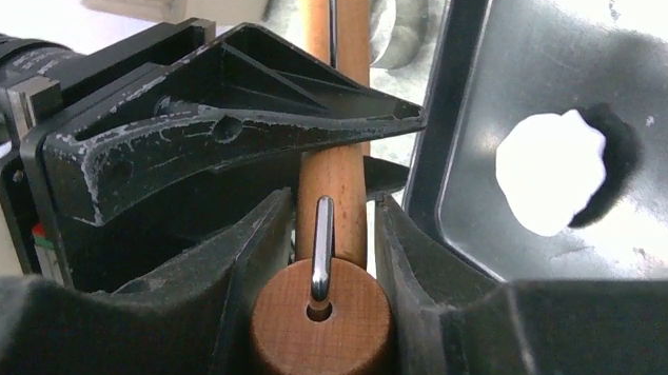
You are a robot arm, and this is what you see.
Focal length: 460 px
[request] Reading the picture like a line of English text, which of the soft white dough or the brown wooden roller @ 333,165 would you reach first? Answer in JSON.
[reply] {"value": "the brown wooden roller"}
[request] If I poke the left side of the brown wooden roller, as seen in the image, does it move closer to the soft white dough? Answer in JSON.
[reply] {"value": "yes"}
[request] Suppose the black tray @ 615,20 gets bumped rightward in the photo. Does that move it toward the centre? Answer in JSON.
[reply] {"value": "no"}
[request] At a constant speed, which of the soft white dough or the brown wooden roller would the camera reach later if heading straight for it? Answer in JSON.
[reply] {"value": "the soft white dough"}
